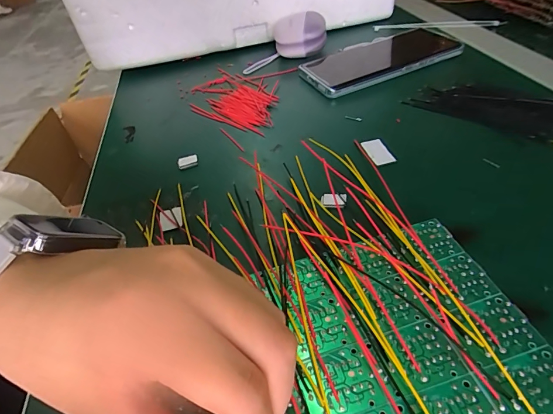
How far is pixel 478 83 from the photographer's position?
310 mm

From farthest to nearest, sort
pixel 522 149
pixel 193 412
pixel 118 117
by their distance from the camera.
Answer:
pixel 118 117 → pixel 522 149 → pixel 193 412

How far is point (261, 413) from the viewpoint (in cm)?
10.0

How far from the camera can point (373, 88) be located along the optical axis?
334 mm

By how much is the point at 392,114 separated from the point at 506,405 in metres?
0.237

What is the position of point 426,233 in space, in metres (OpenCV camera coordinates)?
(0.080, 0.014, 0.187)

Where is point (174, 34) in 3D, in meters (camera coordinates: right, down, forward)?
(-0.118, -0.199, 0.401)

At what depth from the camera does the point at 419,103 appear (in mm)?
302

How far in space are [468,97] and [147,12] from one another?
0.340 m

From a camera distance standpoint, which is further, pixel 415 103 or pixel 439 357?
pixel 415 103

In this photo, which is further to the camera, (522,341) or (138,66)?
(138,66)

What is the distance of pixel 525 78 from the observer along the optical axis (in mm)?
305

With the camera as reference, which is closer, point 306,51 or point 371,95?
point 371,95

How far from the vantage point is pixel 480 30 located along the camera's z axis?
396 millimetres

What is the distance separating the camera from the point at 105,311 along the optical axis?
0.097m

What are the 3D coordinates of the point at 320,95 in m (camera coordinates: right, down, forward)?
(0.043, -0.108, 0.338)

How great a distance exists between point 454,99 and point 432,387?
0.803ft

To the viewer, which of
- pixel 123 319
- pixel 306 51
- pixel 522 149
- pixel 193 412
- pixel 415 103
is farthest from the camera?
pixel 306 51

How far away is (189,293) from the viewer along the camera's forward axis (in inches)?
4.32

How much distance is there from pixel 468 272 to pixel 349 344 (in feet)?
0.225

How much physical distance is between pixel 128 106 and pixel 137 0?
0.393 ft

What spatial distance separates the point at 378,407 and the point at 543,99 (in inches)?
10.93

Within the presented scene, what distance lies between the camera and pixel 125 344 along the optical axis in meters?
0.097
